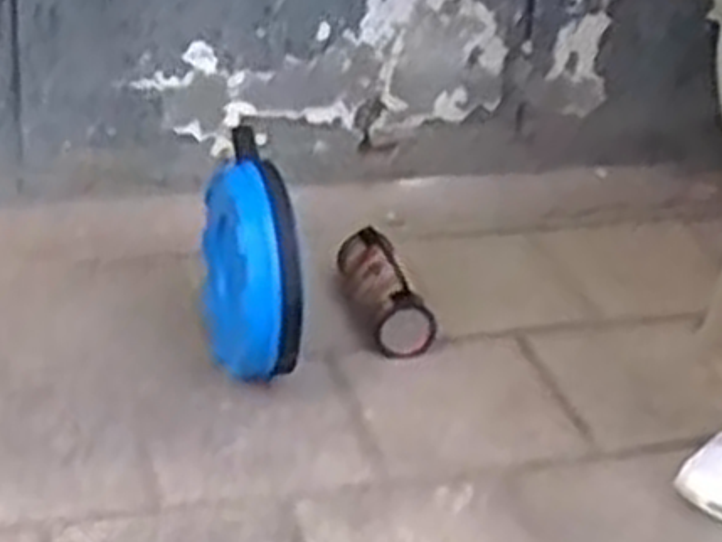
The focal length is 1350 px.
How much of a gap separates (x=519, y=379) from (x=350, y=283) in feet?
0.82

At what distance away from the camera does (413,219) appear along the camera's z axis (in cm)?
196.7

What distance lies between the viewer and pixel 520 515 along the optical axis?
57.08 inches

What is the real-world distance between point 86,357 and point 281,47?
52.7 centimetres

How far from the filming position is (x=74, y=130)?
1806 millimetres

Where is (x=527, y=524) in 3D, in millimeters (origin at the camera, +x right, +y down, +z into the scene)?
(175, 268, 1447)

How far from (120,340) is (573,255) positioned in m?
0.59

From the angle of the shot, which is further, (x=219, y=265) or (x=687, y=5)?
(x=687, y=5)

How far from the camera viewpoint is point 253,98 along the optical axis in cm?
184.9

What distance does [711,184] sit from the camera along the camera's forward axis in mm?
2069

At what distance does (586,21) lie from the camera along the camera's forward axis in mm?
1930

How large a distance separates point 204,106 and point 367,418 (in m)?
0.54

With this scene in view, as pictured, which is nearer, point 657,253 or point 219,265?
point 219,265

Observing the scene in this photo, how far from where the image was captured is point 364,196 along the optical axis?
76.26 inches

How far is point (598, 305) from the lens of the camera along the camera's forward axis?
5.920ft

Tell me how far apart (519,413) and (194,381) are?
375 millimetres

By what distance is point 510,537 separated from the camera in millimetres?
1427

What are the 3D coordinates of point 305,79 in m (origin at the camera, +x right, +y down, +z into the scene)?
(-0.077, -0.264, 1.858)

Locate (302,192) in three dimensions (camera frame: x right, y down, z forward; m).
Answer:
(-0.085, -0.113, 1.940)

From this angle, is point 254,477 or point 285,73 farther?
point 285,73

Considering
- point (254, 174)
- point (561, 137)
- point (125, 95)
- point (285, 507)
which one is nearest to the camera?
point (285, 507)

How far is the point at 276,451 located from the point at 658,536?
1.344 ft

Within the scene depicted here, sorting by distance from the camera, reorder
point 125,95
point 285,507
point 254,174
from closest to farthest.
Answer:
point 285,507 < point 254,174 < point 125,95
